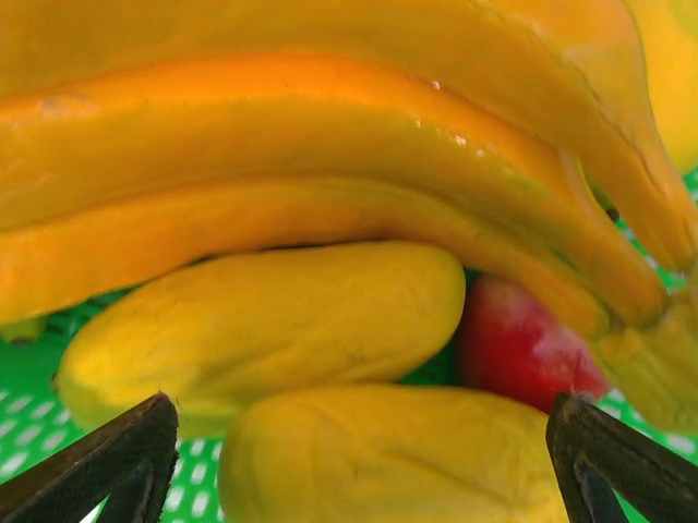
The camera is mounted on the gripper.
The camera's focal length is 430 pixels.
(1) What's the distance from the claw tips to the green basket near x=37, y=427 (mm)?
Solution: 126 millimetres, roughly.
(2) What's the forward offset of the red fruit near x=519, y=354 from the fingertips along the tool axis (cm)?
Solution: Something like 3.6 centimetres.
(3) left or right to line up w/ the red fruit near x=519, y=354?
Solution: Right!
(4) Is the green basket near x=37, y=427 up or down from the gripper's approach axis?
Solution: It's down.
